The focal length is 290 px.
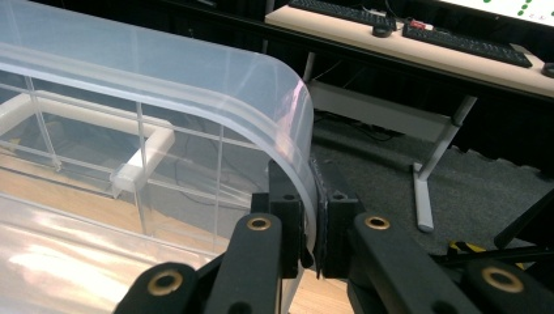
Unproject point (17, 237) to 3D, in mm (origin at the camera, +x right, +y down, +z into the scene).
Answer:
(-203, 63, 222)

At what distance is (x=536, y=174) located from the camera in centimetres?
181.7

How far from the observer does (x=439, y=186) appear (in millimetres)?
1581

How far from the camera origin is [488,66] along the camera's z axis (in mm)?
910

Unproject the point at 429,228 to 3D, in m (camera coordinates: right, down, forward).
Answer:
(0.701, 0.327, 1.296)

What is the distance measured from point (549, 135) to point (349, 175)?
1262mm

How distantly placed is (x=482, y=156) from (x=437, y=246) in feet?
3.255

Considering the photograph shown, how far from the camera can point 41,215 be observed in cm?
23.4

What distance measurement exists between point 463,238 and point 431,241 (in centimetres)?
17.3

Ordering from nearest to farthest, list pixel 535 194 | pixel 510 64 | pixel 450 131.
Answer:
pixel 510 64, pixel 450 131, pixel 535 194

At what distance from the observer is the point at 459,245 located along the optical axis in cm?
124.7

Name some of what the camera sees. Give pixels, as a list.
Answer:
- raised lid (196, 72)

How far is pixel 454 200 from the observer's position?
4.930ft

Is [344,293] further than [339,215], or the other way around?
[344,293]

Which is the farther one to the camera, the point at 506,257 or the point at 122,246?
the point at 506,257

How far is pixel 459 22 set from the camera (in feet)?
4.050

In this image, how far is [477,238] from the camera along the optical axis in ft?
4.351

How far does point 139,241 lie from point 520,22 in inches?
58.18
